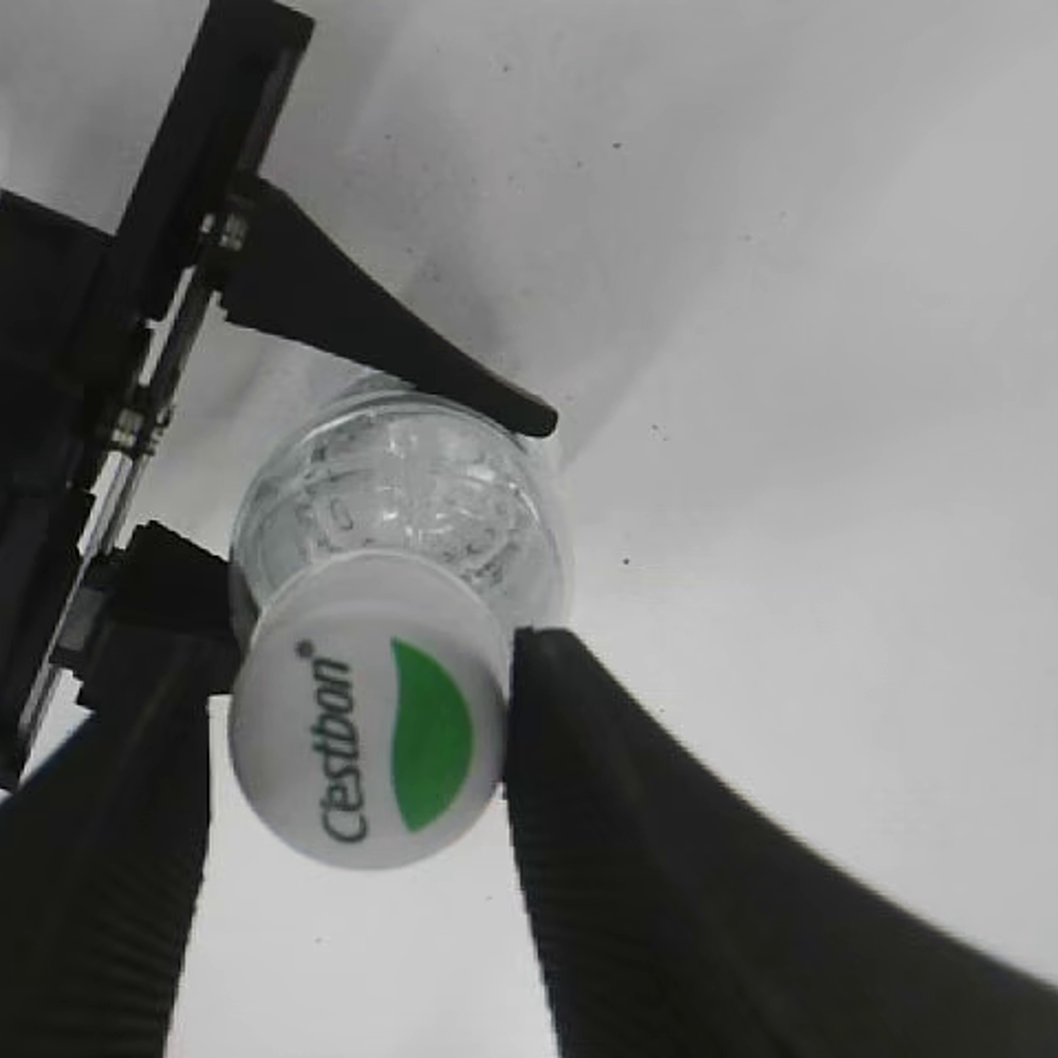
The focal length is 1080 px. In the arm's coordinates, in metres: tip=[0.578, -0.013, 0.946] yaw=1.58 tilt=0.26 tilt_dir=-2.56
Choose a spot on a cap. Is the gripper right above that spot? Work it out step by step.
Cap: at (371, 741)
Going straight down, the gripper lands at: (360, 715)
Gap right in the picture ≈ 0.002 m
Gap up in the picture ≈ 0.001 m
Picture right, in the arm's axes = (cos(yaw), sin(yaw)) = (cos(1.58), sin(1.58)) = (-0.009, 1.000)
Picture up, in the arm's axes = (-sin(yaw), cos(yaw)) = (-1.000, -0.009)
Move = gap right · picture right + gap up · picture up = 0.002 · (-0.009, 1.000) + 0.001 · (-1.000, -0.009) = (-0.001, 0.002) m
Goal = tip + move = (0.578, -0.013) + (-0.001, 0.002) = (0.577, -0.011) m
Distance to move = √((-0.001)² + 0.002²) = 0.002 m
Lined up (within 0.02 m)? 0.002 < 0.02, so yes
